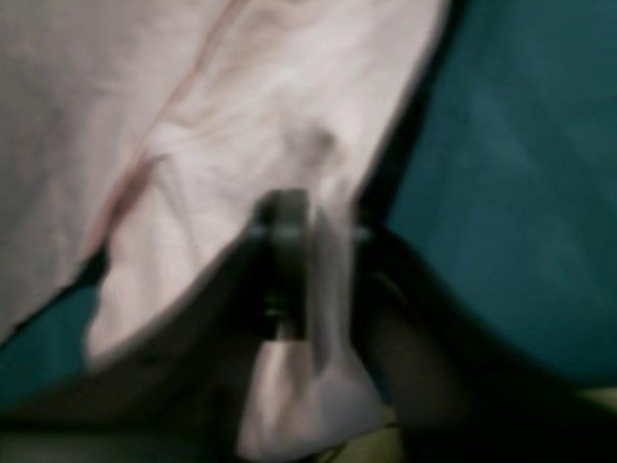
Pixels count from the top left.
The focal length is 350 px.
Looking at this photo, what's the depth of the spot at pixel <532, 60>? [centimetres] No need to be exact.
11
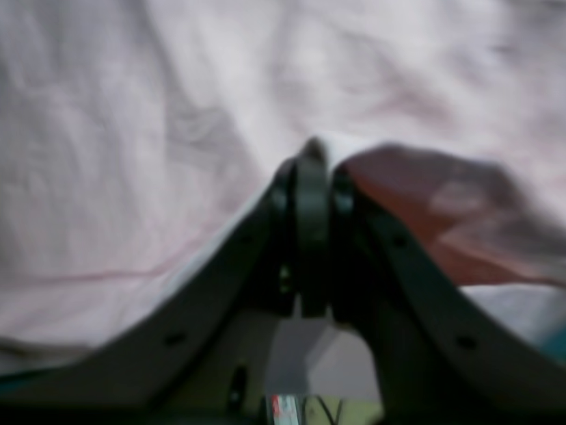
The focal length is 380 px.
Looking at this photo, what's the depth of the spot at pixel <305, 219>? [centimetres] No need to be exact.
9
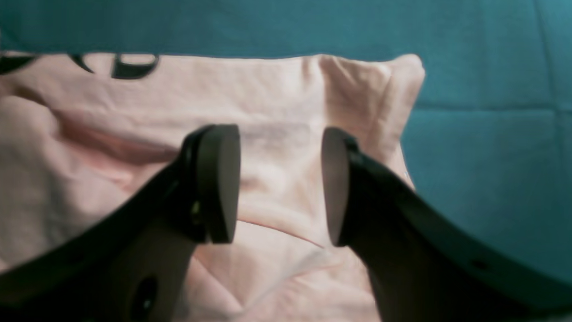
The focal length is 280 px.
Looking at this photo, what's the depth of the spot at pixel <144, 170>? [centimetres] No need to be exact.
19
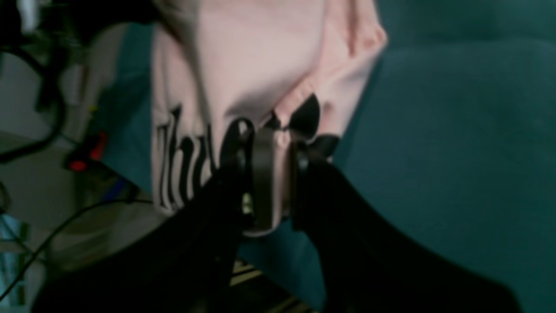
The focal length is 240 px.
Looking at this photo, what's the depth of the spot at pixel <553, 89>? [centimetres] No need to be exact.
11
